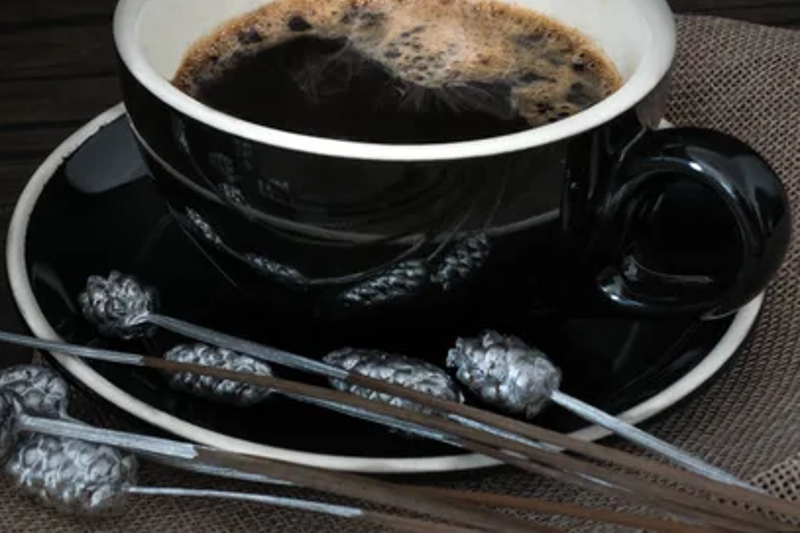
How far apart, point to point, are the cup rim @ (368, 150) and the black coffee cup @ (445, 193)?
16 millimetres
